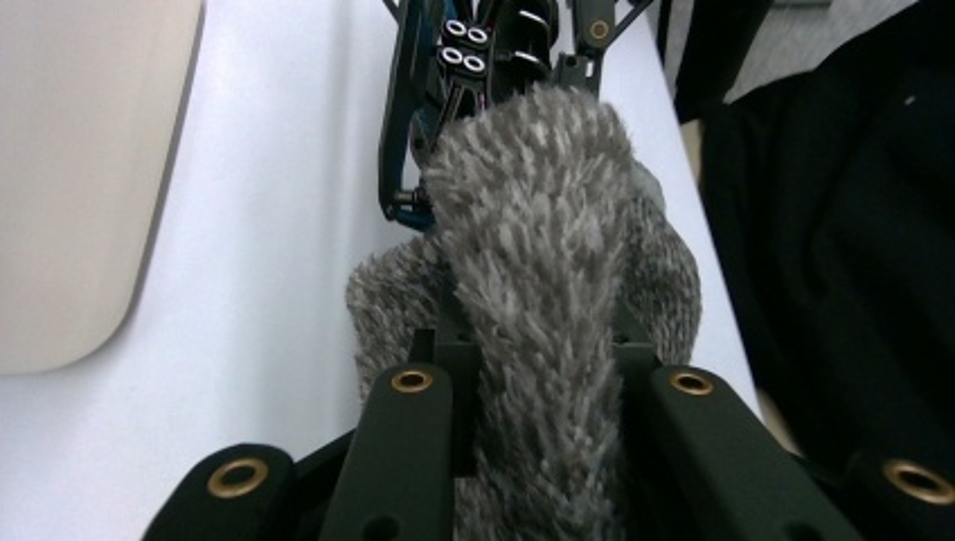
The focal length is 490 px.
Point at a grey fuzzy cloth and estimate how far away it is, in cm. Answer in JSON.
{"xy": [555, 244], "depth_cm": 7.7}
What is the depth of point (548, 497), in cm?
6.9
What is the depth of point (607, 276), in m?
0.078
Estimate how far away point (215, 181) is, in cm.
25.3
